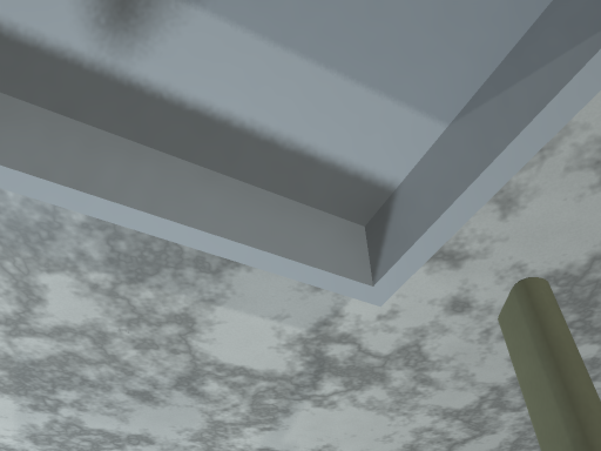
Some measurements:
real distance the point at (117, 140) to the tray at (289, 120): 2 inches
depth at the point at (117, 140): 5 inches
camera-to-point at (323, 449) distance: 11 inches
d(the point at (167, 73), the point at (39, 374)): 7 inches
